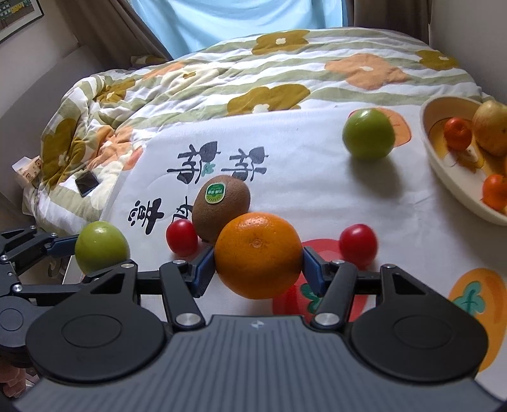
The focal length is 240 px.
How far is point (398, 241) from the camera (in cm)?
17.4
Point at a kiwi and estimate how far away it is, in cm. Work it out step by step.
Pixel: (222, 206)
Endpoints: (194, 228), (243, 181)
Size in pixels = √((243 - 194)² + (228 - 181)²) = 68 px
Physical size ≈ 6.1 cm
Depth = focal length · physical size / size in pixels = 240 · 6.1 / 68 = 21.5 cm
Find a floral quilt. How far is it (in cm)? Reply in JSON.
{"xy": [222, 73], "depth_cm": 88.0}
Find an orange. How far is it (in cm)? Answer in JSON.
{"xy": [258, 255], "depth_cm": 11.5}
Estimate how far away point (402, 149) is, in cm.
22.8
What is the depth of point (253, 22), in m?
1.20
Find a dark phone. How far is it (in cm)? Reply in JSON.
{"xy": [87, 184], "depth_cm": 66.3}
